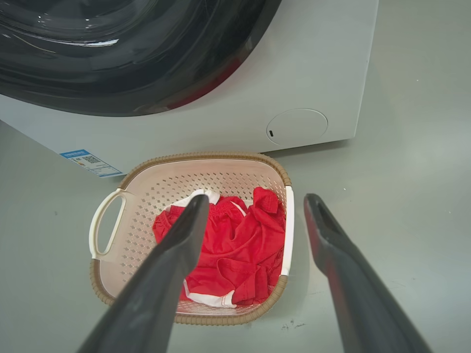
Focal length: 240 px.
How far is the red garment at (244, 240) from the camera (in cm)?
37.5
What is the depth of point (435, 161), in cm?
42.5
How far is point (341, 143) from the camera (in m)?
0.487
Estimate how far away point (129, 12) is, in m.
0.245
